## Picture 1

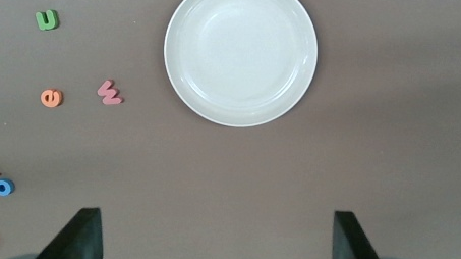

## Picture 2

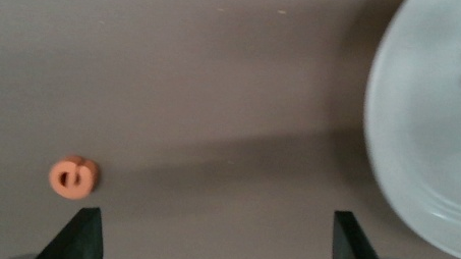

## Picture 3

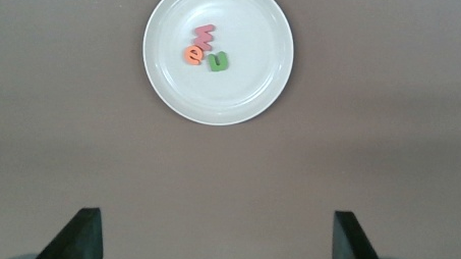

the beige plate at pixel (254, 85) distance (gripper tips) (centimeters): 38.7
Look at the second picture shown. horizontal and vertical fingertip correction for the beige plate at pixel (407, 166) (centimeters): 10.3 right, then 0.1 up
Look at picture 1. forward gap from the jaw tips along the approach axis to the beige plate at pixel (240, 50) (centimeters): 37.5
